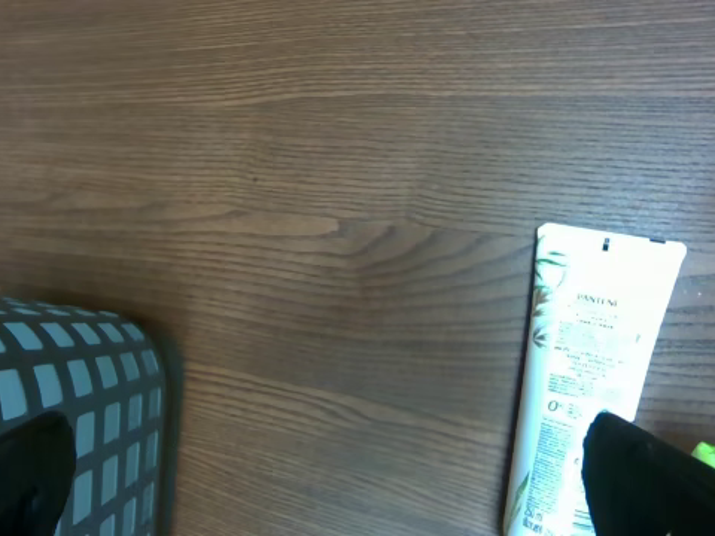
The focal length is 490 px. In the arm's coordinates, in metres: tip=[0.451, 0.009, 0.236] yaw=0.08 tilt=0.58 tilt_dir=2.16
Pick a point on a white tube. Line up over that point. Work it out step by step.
White tube: pixel (607, 273)
Where the gripper would land: (429, 335)
Gap right in the image ≈ 0.103 m
Gap up in the image ≈ 0.041 m
Image right, in the arm's axes = (cos(yaw), sin(yaw)) = (cos(0.08), sin(0.08)) = (0.997, 0.080)
Image up, in the arm's axes = (-sin(yaw), cos(yaw)) = (-0.080, 0.997)
Move = gap right × image right + gap up × image up = 0.103 × (0.997, 0.080) + 0.041 × (-0.080, 0.997) = (0.099, 0.049) m
New position = tip + move = (0.451, 0.009) + (0.099, 0.049) = (0.550, 0.058) m
Length of the move = √(0.099² + 0.049²) = 0.110 m
Already lined up (within 0.02 m)? 0.110 ≥ 0.02, so no
